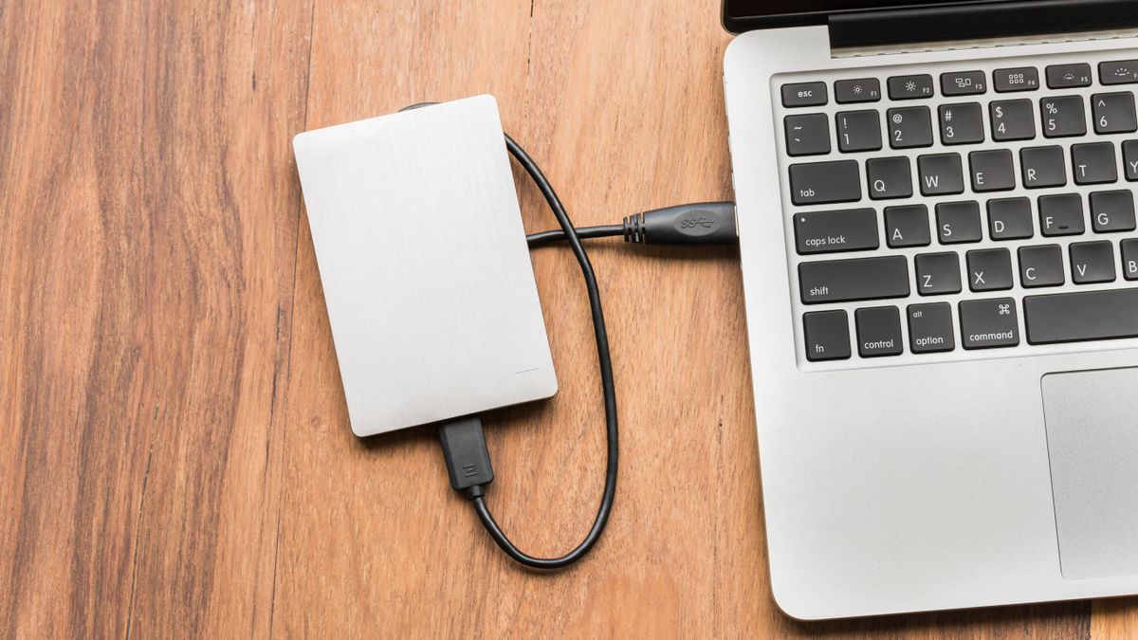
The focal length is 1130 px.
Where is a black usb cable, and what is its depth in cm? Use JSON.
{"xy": [636, 231], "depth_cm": 43.3}
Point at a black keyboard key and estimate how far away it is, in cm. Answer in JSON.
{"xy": [853, 279], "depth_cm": 40.3}
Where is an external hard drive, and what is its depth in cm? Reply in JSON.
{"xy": [425, 265], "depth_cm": 42.1}
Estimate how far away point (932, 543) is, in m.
0.393
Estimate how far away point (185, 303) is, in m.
0.441
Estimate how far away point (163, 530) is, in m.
0.431
